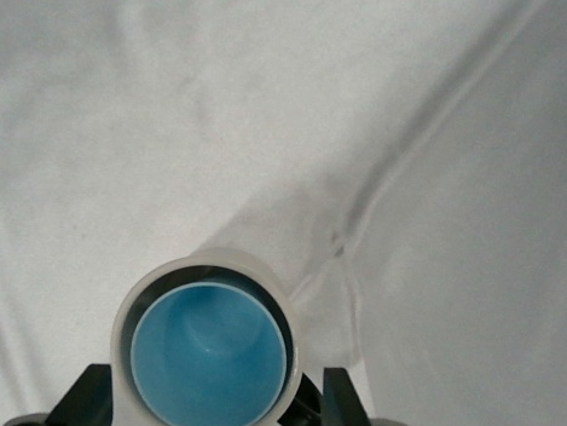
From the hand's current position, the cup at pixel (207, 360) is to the left.
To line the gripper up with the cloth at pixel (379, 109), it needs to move 0.094 m to the right.
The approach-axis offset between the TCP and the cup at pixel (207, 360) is 0.106 m.
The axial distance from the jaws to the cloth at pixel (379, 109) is 0.146 m.
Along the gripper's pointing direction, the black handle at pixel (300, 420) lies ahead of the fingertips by 0.091 m.
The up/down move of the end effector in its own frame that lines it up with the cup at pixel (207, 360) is 0.028 m down.
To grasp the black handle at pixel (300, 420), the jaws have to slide right.
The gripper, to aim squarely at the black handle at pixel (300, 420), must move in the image down.
